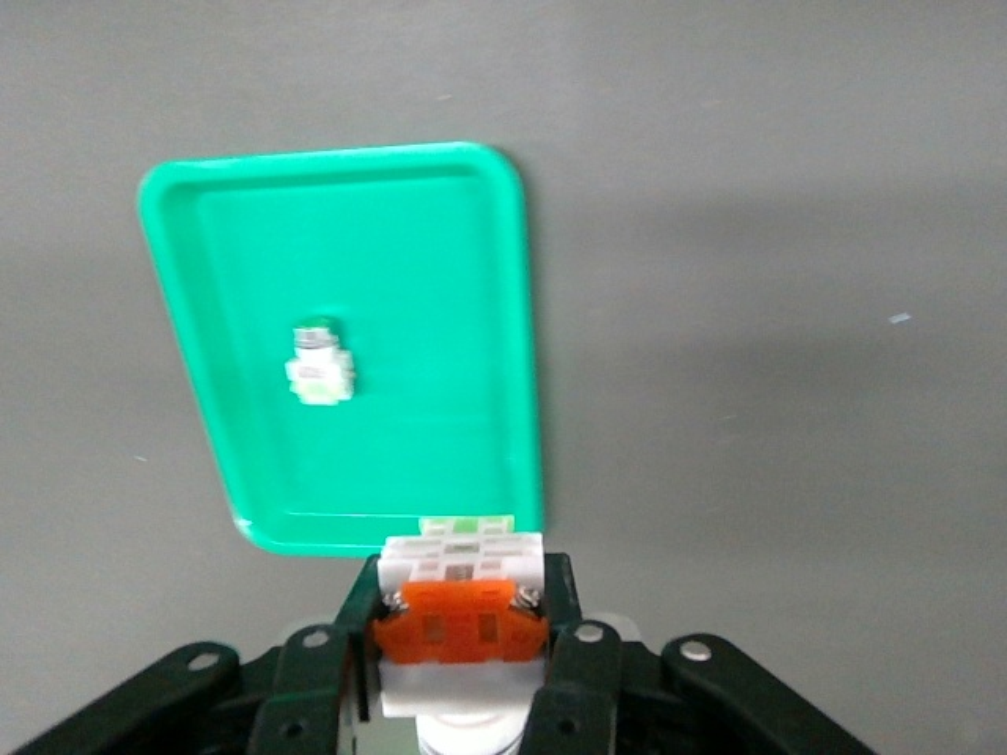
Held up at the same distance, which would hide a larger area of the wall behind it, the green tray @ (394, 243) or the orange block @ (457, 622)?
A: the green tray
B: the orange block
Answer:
A
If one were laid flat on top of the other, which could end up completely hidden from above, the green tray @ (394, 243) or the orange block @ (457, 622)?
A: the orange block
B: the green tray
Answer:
A
